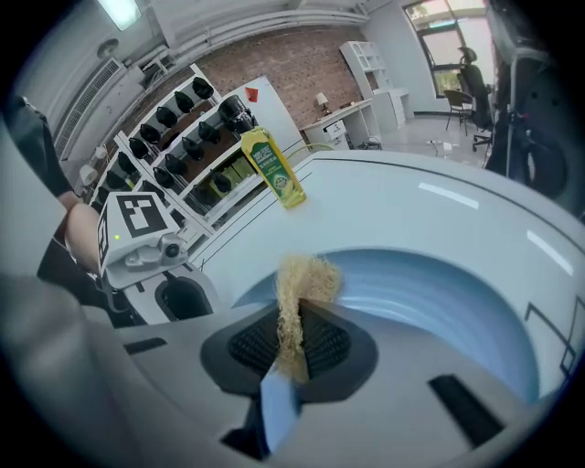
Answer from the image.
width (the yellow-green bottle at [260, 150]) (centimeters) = 4.7
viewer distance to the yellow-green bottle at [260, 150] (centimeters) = 18.9
